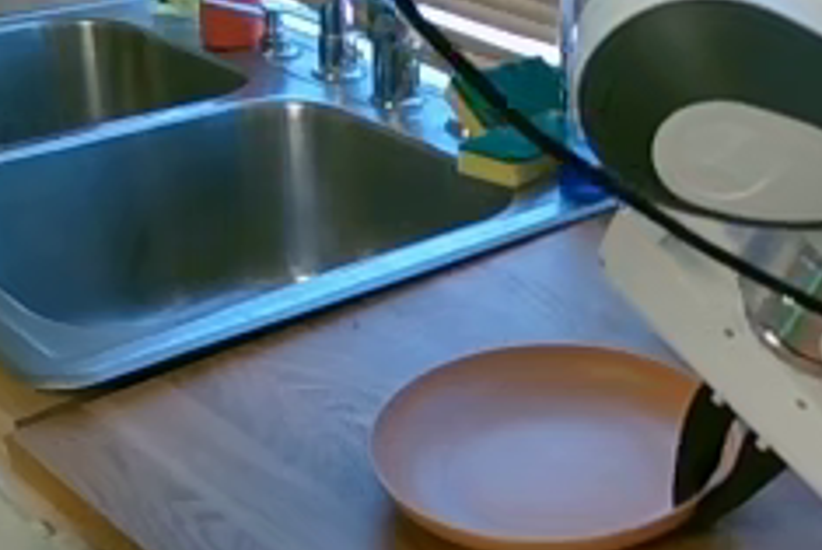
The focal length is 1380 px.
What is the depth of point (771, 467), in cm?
61.4
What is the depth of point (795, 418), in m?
0.580
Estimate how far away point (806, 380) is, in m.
0.570
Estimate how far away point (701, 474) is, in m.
0.651
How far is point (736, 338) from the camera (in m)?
0.584
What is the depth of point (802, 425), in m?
0.579
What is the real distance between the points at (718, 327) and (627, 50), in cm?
19.1
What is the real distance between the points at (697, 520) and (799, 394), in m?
0.117
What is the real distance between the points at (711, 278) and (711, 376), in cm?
4.6
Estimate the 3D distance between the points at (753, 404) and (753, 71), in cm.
20.9
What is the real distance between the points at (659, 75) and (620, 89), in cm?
1.4
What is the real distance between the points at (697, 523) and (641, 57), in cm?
30.0
